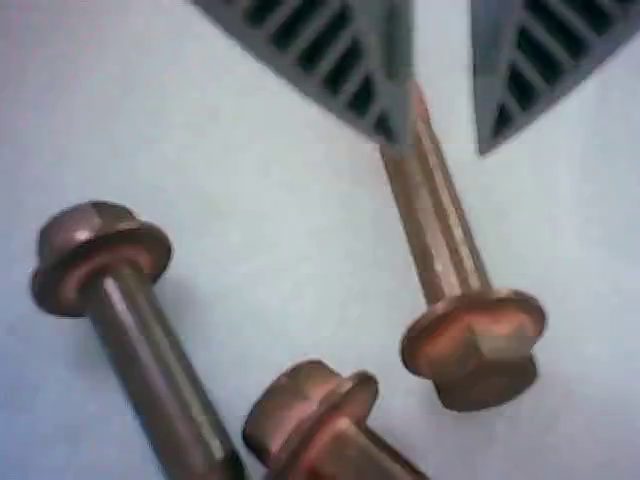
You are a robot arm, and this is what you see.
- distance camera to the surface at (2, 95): 0.14 m
